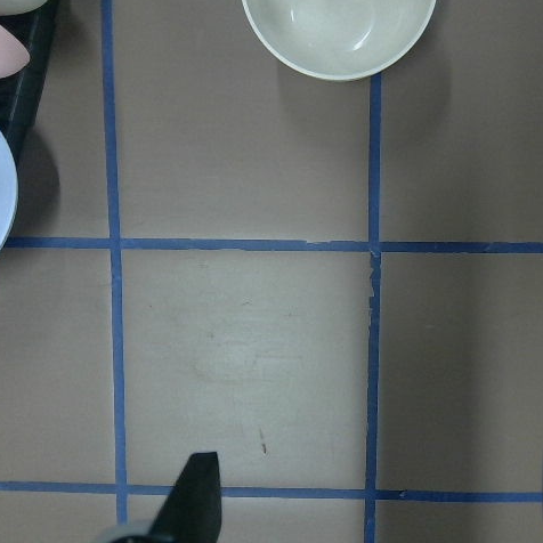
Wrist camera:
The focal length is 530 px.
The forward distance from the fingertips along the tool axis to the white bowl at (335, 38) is 0.325 meters.
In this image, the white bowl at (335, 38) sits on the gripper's left.
